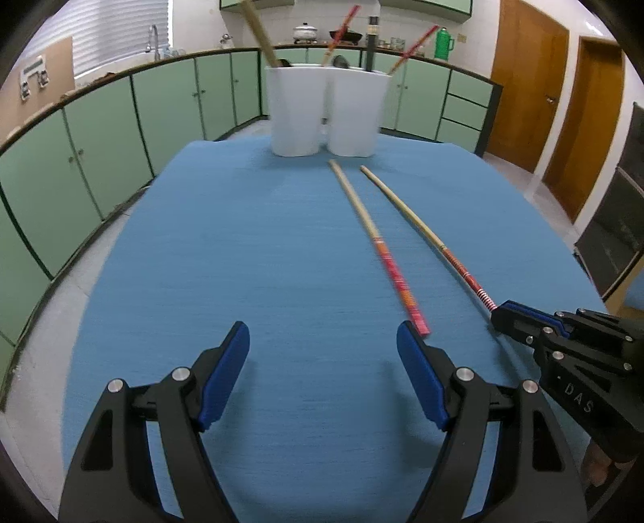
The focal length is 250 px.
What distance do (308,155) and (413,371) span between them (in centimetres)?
29.1

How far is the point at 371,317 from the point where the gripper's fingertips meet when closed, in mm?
38

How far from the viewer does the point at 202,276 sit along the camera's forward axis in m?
0.167

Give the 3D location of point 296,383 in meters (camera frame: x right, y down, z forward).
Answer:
(-0.014, 0.065, 0.122)

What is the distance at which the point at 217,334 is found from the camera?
0.138m

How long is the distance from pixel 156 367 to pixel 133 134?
1.446 meters

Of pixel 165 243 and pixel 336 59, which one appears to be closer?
pixel 165 243

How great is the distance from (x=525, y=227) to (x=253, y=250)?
322 millimetres

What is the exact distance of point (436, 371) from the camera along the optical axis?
7.6cm

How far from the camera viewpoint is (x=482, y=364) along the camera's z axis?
0.127 m

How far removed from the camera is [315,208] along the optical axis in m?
0.226

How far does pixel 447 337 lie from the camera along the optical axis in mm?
142

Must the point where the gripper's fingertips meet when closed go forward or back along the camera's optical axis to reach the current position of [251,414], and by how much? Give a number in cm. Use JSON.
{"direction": "back", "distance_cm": 2.3}

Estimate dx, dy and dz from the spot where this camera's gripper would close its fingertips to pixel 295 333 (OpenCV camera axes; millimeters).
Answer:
(-16, 7, 12)

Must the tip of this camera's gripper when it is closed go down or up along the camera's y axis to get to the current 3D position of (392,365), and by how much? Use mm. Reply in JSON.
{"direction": "down", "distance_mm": 24}

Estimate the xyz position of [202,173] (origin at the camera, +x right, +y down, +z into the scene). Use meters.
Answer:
(-0.154, -0.116, 0.276)

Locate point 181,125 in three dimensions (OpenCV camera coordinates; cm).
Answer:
(-90.8, -88.5, 121.2)

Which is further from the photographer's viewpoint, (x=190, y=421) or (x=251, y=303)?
(x=251, y=303)

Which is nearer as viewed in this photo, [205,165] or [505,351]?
[505,351]

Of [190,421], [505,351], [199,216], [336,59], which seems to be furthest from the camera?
[336,59]

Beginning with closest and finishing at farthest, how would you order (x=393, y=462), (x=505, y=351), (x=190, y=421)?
1. (x=190, y=421)
2. (x=393, y=462)
3. (x=505, y=351)

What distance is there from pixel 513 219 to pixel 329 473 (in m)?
0.333

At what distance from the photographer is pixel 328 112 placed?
0.268 m

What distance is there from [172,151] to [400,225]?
161.0 centimetres

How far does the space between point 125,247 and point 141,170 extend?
1350 mm

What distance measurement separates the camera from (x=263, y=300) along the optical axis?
0.516 ft

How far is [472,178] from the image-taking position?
0.314 m
